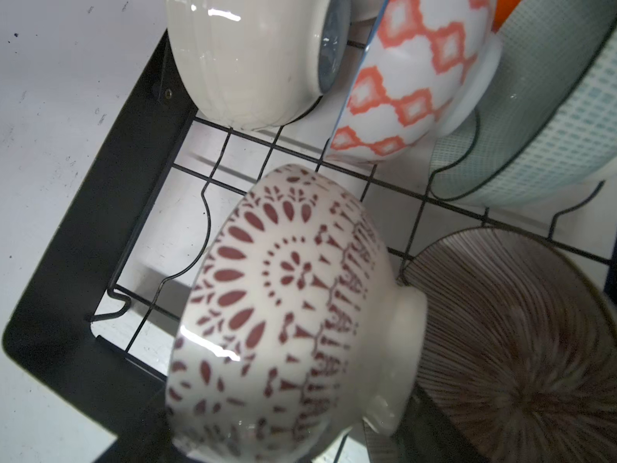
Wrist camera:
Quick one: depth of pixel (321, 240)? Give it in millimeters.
73 mm.
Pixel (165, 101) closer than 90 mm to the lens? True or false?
False.
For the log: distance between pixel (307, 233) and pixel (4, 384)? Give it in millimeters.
287 mm.
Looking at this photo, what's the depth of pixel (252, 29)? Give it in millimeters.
112 mm.
